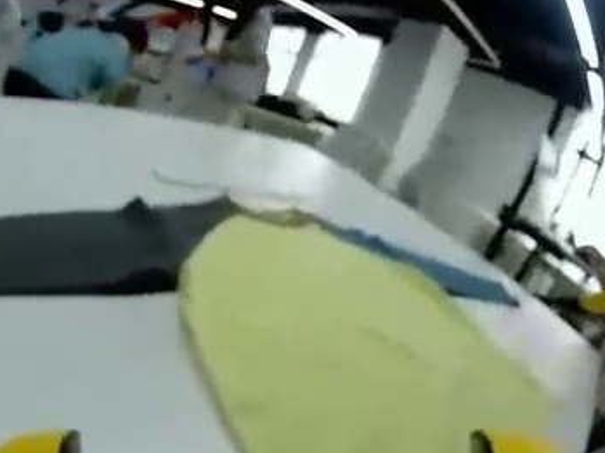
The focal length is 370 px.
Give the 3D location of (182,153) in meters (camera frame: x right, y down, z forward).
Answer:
(-0.215, -0.138, 0.641)

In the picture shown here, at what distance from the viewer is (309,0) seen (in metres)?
4.885

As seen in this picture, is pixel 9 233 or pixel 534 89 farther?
pixel 534 89

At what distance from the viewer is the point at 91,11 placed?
13.771 feet

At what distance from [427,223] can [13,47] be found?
7.385ft

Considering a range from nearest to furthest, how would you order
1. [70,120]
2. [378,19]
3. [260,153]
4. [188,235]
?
[188,235], [70,120], [260,153], [378,19]

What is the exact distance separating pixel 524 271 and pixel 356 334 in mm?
2000

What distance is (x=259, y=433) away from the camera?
0.169 metres

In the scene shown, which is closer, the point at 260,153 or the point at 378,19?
the point at 260,153

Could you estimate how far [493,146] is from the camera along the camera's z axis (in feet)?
13.803

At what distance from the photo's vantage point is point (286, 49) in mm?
5850

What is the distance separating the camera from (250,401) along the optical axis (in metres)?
0.187

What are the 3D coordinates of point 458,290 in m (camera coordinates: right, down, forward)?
(0.237, 0.089, 0.515)

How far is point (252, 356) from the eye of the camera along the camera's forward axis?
22.3 centimetres

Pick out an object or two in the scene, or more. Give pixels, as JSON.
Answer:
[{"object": "blue sleeve", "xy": [432, 269]}]

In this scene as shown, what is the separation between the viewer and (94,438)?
0.415ft

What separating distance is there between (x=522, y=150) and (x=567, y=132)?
27.20 inches

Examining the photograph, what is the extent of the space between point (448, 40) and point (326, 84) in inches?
80.35
